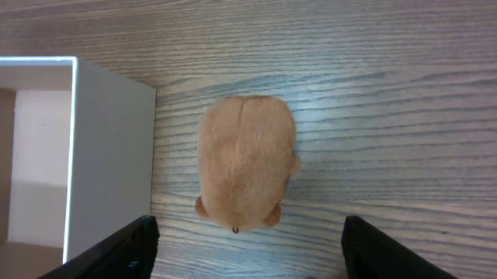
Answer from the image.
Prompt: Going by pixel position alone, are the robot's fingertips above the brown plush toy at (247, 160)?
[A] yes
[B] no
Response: [B]

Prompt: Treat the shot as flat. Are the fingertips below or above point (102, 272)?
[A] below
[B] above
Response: [B]

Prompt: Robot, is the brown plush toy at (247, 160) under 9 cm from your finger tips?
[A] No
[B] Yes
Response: [B]

